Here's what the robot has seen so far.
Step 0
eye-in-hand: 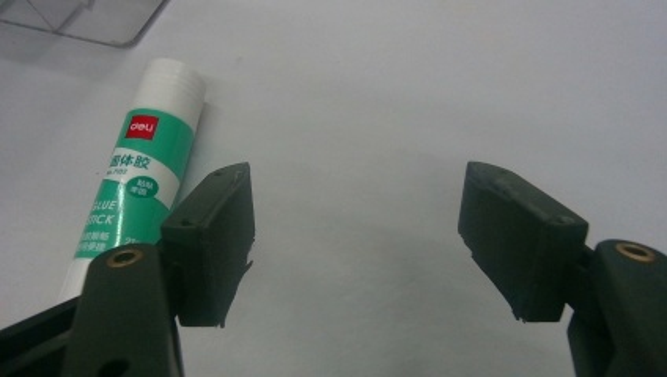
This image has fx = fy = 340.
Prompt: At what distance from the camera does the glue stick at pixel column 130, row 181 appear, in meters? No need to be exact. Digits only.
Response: 0.11

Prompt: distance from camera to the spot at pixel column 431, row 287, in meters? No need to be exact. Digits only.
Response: 0.12

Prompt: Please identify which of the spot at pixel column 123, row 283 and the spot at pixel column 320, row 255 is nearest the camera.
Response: spot at pixel column 123, row 283

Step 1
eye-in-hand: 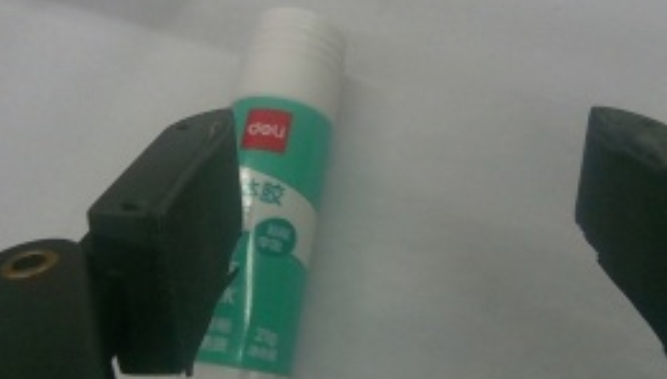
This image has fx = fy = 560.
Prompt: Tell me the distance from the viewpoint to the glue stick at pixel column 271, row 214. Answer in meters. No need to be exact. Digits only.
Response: 0.11

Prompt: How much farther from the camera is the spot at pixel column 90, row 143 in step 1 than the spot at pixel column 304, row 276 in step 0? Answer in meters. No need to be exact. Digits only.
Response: 0.03

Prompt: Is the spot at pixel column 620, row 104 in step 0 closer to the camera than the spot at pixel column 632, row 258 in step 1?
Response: No.

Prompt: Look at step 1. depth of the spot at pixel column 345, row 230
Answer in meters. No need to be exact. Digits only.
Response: 0.14

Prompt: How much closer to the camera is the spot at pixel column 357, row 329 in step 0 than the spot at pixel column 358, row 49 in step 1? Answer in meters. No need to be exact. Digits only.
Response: 0.04

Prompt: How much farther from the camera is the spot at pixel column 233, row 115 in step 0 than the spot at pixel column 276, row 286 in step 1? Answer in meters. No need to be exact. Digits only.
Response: 0.04

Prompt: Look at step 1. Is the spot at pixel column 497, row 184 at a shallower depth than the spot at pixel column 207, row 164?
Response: No.

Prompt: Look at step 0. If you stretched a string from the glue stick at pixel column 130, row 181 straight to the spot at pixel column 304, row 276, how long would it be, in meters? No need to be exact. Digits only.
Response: 0.07

